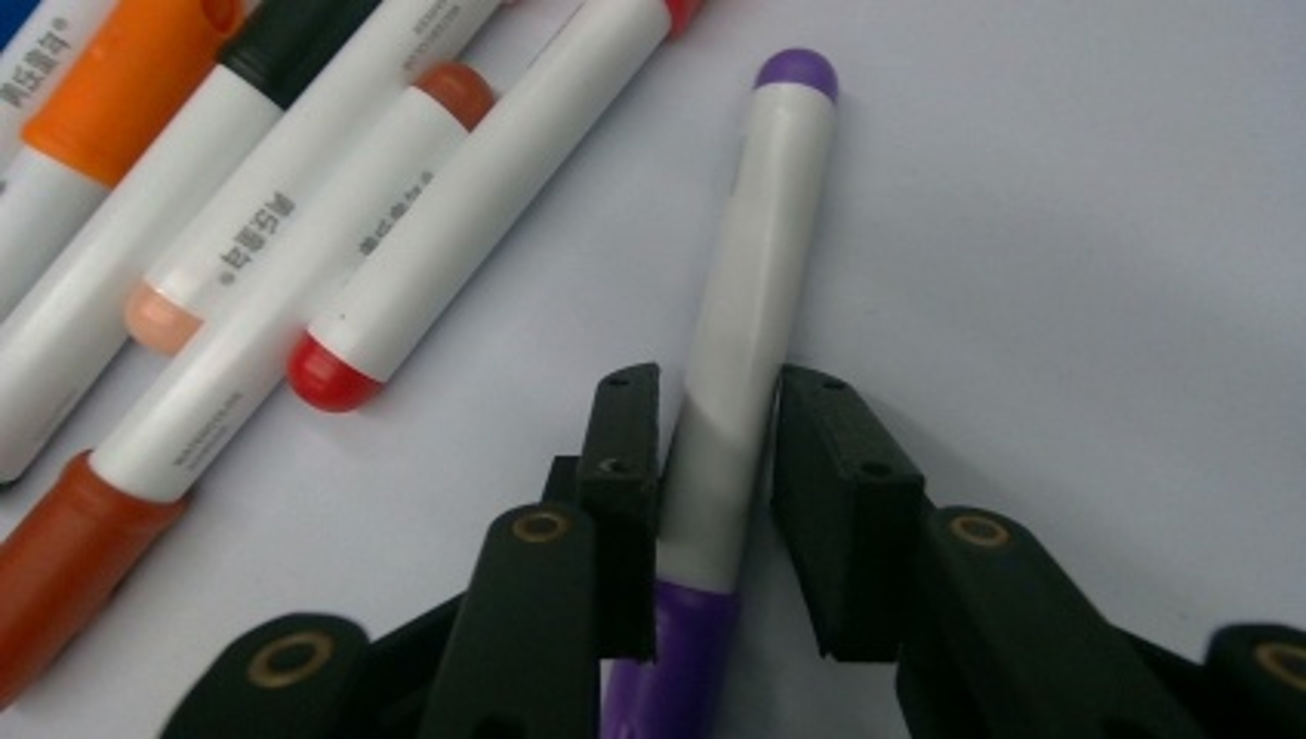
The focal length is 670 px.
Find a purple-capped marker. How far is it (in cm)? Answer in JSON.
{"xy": [660, 703], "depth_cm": 8.4}
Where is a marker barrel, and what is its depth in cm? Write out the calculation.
Pixel: (386, 306)
Edge pixels: (458, 152), (522, 205)
Span in the image = sqrt((522 - 458)**2 + (205 - 152)**2) = 83 px
Physical span ~ 1.4 cm
Distance = focal length * physical span / span in the image = 670 * 1.4 / 83 = 11.3 cm
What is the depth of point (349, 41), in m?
0.122
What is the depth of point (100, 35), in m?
0.121
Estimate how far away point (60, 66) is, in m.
0.122
